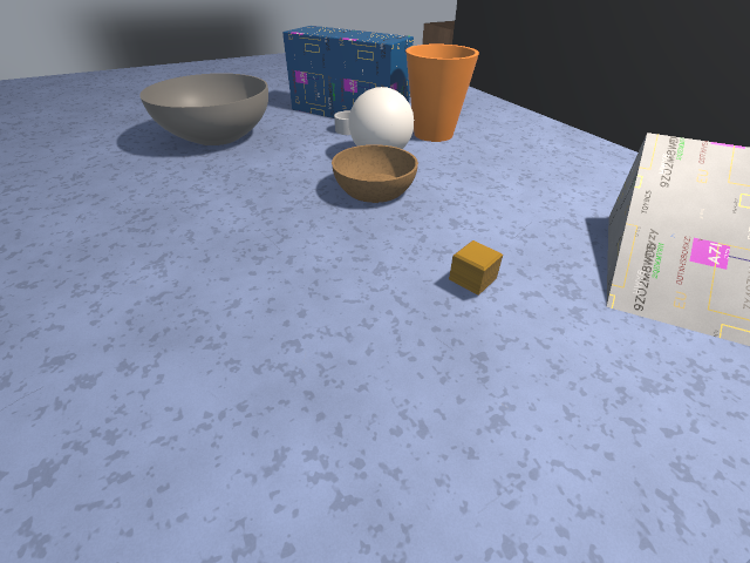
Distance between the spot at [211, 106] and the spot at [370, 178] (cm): 17.0 cm
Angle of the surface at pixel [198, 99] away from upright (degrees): 32 deg
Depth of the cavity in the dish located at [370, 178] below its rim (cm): 2.4 cm
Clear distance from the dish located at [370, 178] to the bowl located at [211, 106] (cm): 12.0 cm
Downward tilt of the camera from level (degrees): 41 deg
